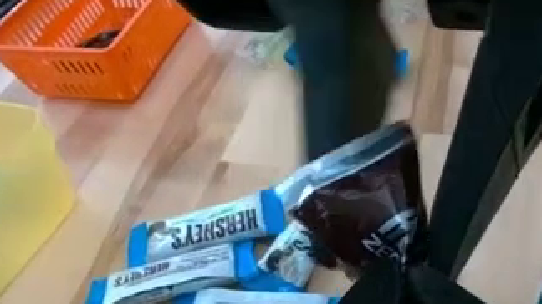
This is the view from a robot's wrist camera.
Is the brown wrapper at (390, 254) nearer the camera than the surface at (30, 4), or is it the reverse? The brown wrapper at (390, 254).
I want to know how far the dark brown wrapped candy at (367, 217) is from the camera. 10.6cm.
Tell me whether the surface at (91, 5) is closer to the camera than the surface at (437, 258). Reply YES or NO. NO.
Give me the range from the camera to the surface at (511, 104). 10.1cm.
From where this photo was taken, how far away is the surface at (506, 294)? 25.9cm.
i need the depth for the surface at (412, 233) 10.4cm.
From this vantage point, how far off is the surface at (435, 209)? 10.5cm.
